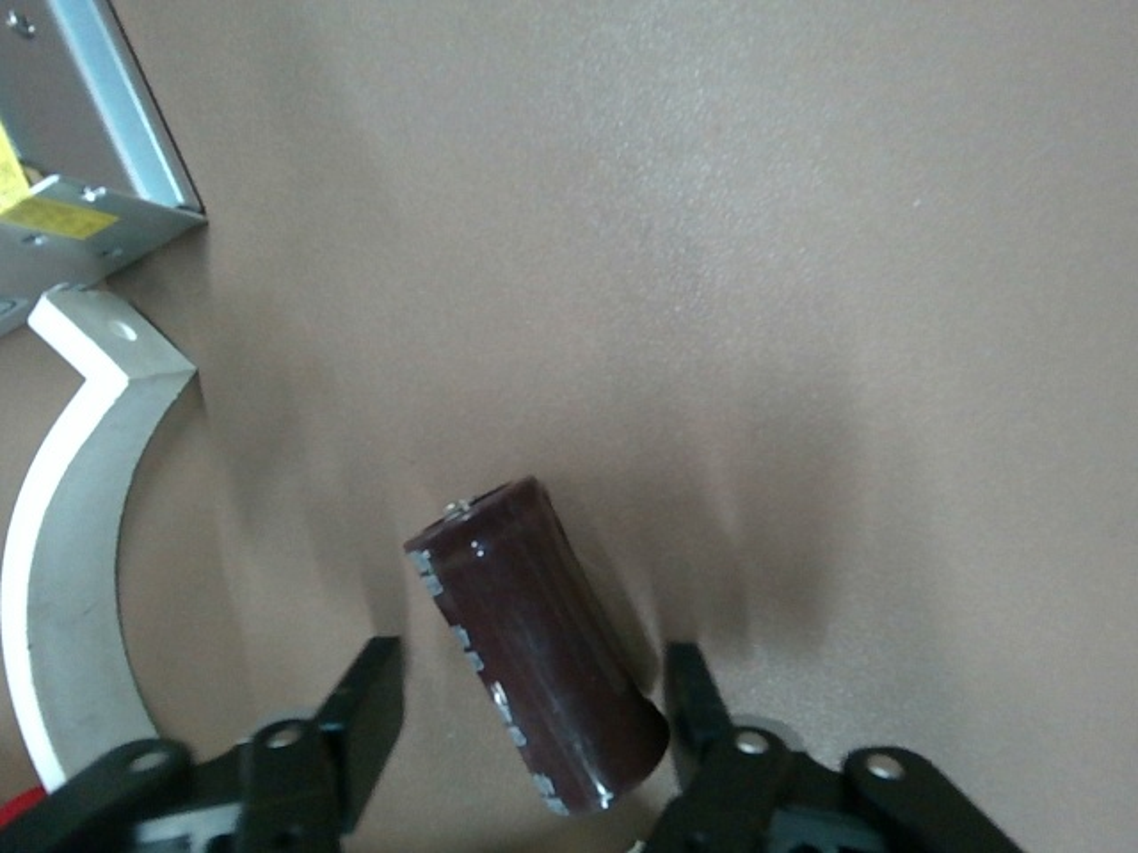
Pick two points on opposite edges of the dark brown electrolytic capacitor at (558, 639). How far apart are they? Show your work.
Real span ~ 2.8 cm
Endpoints: (482, 683), (604, 614)
Span in the image = sqrt((604 - 482)**2 + (683 - 614)**2) = 140 px
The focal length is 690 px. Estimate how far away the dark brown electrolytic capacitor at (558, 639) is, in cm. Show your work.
Depth = focal length * real span / span in the image = 690 * 2.8 / 140 = 13.8 cm
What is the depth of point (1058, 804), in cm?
14.2
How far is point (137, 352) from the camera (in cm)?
14.9
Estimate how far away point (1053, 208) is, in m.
0.131
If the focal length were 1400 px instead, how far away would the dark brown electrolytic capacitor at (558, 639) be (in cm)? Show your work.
Depth = focal length * real span / span in the image = 1400 * 2.8 / 140 = 28.0 cm
